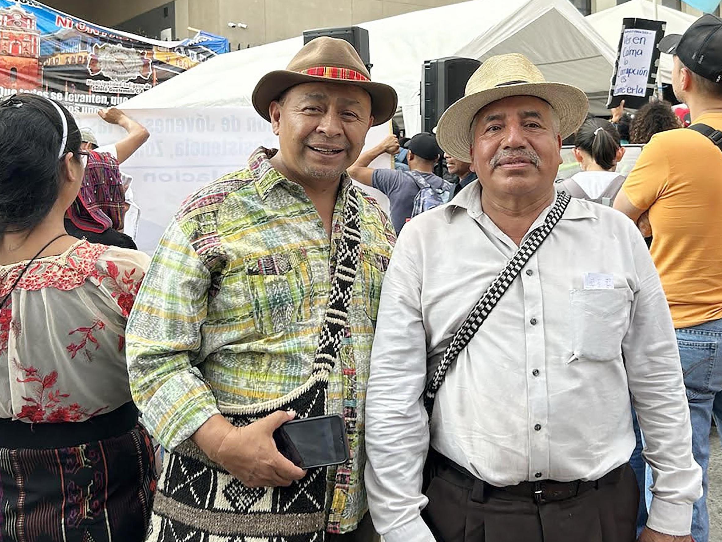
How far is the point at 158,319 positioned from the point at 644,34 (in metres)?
7.51

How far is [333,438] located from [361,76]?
3.25 feet

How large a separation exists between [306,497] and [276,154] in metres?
0.96

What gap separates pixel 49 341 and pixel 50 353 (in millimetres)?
30

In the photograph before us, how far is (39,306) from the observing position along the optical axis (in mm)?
2059

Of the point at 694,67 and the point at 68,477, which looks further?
the point at 694,67

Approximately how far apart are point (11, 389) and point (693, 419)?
7.21 feet

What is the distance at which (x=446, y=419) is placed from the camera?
207cm

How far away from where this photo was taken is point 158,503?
2.05 m

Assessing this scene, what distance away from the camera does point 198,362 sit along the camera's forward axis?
6.70 feet

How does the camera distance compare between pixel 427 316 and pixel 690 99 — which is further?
pixel 690 99

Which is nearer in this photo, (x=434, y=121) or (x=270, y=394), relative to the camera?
(x=270, y=394)

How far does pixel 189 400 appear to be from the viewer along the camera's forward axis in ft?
6.21

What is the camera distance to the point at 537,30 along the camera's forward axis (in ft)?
31.5

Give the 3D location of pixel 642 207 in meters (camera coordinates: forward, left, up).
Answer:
(2.91, -1.03, 0.23)

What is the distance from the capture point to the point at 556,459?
1.98 m

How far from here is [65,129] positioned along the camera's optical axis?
7.22ft

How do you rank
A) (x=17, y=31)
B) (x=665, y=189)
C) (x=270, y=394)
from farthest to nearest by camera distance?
(x=17, y=31) → (x=665, y=189) → (x=270, y=394)

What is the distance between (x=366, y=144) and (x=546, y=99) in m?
4.14

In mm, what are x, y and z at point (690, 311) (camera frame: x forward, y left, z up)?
(2834, -1166, -145)

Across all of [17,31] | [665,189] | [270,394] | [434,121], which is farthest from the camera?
[17,31]

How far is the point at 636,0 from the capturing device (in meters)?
13.6

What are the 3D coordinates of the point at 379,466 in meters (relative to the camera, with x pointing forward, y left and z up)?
(2.02, -0.05, -0.49)
